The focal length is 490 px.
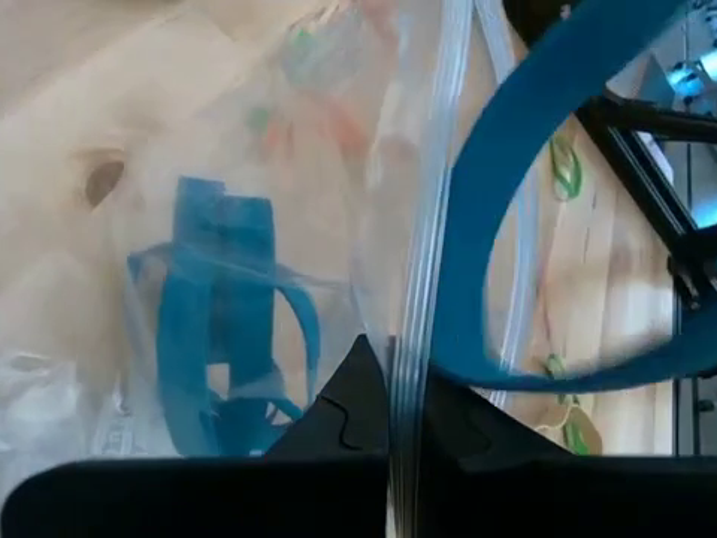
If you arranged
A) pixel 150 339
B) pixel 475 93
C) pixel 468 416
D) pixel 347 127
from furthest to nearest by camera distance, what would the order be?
pixel 475 93, pixel 347 127, pixel 150 339, pixel 468 416

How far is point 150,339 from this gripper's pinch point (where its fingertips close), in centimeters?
11.7

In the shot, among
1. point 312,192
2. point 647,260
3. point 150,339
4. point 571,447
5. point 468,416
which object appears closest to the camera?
point 468,416

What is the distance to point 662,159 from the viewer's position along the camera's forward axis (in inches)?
24.97

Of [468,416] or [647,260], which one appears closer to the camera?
[468,416]

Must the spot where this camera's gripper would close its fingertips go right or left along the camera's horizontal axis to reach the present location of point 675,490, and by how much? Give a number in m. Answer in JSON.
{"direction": "right", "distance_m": 0.017}

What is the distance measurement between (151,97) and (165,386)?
128 millimetres

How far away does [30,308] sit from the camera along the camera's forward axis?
0.536 feet

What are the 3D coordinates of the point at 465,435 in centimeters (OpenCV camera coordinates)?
(1.4, 2.2, 6.3)

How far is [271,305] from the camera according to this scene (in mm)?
226

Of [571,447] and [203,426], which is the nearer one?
[203,426]

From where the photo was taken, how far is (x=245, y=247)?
0.23 meters

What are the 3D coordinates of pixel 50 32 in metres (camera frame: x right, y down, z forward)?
(-0.127, -0.098, 0.195)

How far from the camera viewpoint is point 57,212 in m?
0.18

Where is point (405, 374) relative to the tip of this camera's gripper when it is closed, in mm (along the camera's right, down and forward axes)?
(1, -2, -27)

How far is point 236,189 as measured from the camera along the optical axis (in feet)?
0.76

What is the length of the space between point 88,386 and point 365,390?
136mm

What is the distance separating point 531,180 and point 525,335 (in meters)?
0.15

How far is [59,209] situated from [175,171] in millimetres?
52

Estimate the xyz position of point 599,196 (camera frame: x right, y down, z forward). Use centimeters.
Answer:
(25.7, -7.7, 52.3)

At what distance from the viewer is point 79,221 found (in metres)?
0.18

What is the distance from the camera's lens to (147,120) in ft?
0.69

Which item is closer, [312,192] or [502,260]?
[312,192]

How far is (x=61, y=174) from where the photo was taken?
18.2cm

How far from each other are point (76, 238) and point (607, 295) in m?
0.45

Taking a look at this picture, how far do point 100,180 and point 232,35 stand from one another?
116 mm

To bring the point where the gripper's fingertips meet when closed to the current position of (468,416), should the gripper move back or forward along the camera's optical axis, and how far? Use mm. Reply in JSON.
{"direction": "back", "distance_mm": 42}
